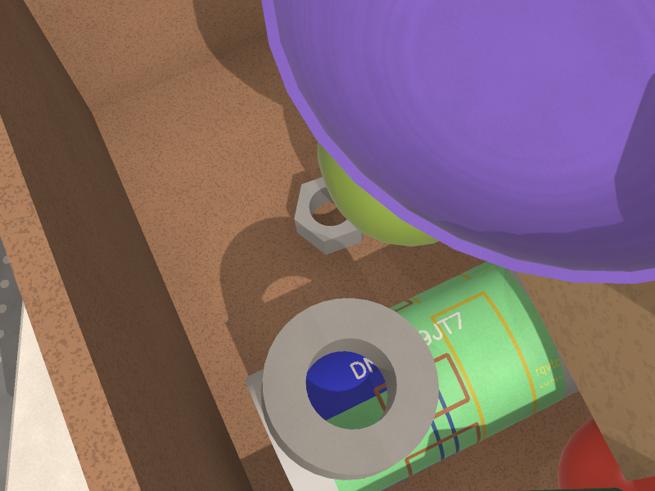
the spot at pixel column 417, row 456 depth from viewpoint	31.5cm
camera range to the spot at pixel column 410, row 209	20.7cm
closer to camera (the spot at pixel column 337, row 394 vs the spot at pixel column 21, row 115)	the spot at pixel column 21, row 115
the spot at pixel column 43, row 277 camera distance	16.8cm
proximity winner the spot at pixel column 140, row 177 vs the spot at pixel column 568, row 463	the spot at pixel column 568, row 463
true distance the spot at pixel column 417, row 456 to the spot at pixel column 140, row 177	20.4cm
